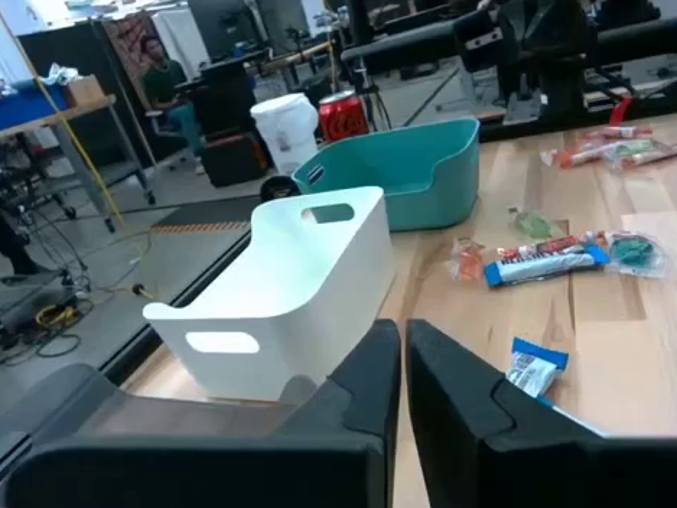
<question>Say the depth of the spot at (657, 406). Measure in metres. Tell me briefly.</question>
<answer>The depth of the spot at (657, 406) is 0.239 metres.</answer>
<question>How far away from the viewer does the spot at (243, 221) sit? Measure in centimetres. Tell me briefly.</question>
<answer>The camera is separated from the spot at (243, 221) by 335.5 centimetres.</answer>
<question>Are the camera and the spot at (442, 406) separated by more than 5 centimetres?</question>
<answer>Yes.</answer>
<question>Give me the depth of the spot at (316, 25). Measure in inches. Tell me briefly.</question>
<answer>The spot at (316, 25) lies at roughly 176.5 inches from the camera.</answer>
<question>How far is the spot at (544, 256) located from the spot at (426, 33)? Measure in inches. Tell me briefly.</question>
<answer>Between the spot at (544, 256) and the spot at (426, 33), the distance is 31.6 inches.</answer>
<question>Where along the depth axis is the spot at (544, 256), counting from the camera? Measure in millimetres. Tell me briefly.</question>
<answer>The distance from the camera to the spot at (544, 256) is 373 millimetres.</answer>
